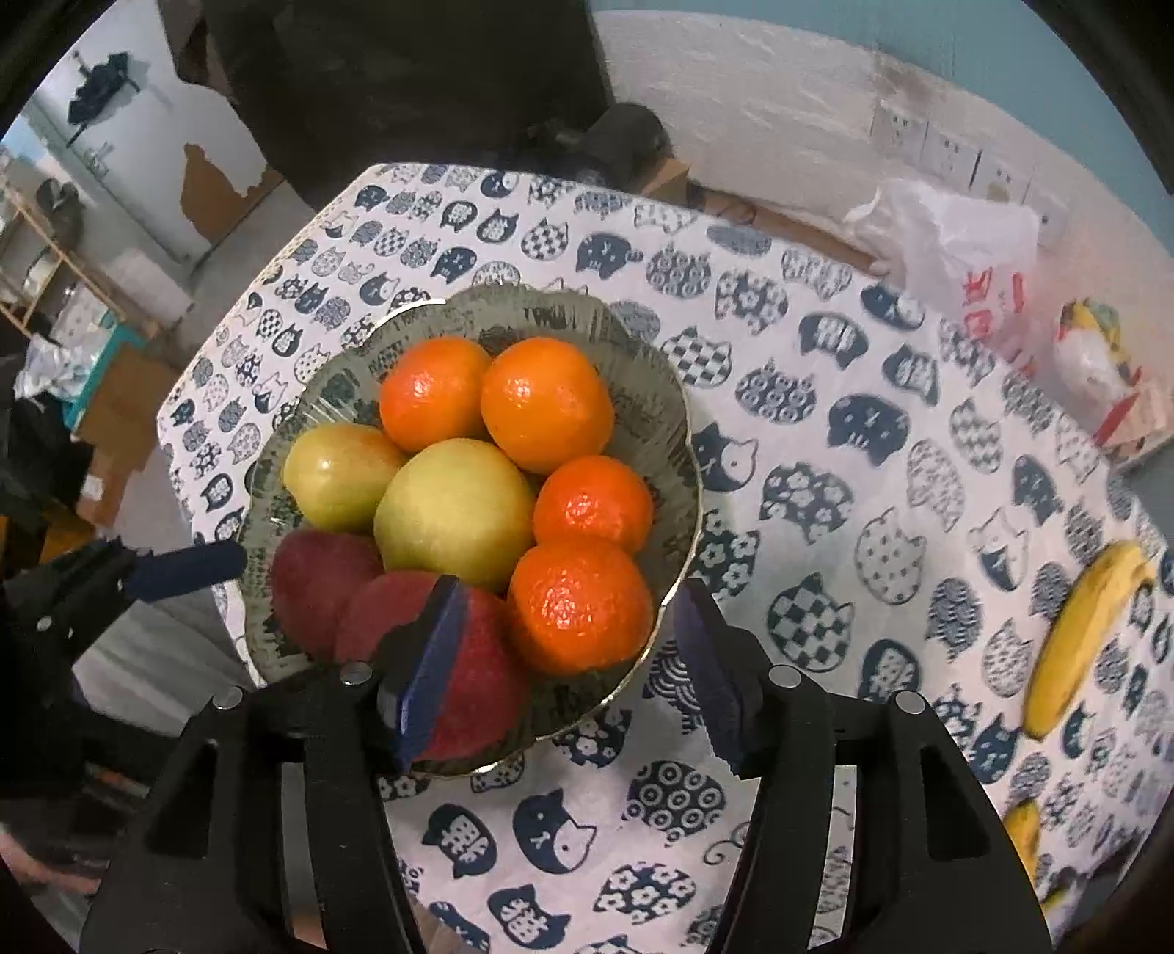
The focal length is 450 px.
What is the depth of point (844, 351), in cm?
19.6
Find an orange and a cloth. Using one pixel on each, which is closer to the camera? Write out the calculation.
Orange: pixel (548, 412), depth ≈ 18.3 cm
Cloth: pixel (907, 514), depth ≈ 15.9 cm
Comparison: 15.9 < 18.3
Answer: cloth
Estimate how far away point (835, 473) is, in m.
0.173
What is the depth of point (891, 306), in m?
0.192
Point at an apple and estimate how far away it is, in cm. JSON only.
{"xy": [486, 697], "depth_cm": 12.7}
